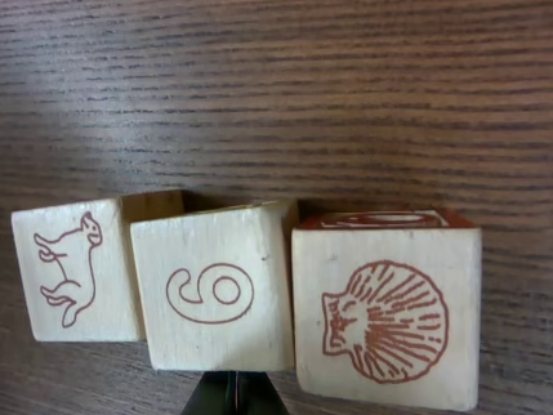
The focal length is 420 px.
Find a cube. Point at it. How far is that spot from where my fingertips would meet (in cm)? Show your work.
Where the fingertips would meet: at (234, 375), depth: about 9.5 cm
Cube: at (387, 263), depth: about 6.6 cm
Forward = object depth - fingertip depth = 6.6 - 9.5 = -2.9 cm
Right of the fingertips: about 2.4 cm
Down from the fingertips: about -2.8 cm
Total distance = sqrt(forward^2 + right^2 + down^2) = sqrt((-2.9)^2 + 2.4^2 + (-2.8)^2) = 4.7 cm
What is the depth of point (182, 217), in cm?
7.5
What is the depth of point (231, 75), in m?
0.10
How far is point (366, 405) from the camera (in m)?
0.10
